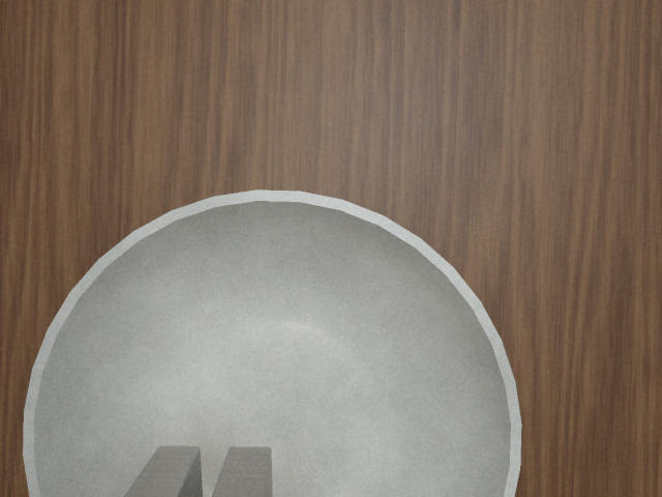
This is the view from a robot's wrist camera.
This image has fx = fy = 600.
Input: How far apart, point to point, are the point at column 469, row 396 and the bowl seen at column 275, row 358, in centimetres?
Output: 6.2 cm.
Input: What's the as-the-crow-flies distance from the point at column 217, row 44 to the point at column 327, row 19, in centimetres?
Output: 3.7 cm.
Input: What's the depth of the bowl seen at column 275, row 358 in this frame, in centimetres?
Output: 19.5 cm.
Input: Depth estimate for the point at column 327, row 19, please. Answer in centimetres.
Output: 19.8 cm.
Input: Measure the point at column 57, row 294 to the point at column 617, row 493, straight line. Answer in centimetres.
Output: 19.8 cm.
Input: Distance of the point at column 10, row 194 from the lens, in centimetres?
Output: 19.9 cm.
